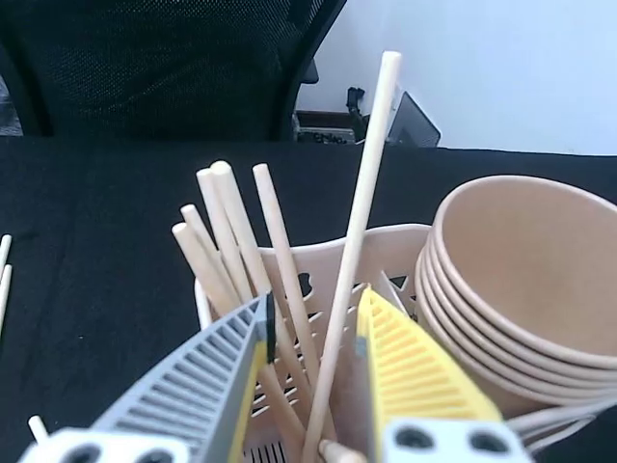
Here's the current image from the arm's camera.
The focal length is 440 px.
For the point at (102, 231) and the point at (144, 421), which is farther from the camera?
the point at (102, 231)
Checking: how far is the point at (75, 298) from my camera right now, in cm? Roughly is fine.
29 centimeters
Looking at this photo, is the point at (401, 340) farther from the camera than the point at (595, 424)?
no
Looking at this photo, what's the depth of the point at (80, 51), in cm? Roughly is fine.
43 centimeters
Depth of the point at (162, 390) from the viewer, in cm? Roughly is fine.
9 centimeters
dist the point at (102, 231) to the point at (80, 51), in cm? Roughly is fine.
22 centimeters
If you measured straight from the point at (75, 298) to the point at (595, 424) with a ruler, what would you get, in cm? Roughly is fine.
34 centimeters
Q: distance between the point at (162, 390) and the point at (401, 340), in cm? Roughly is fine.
6 centimeters
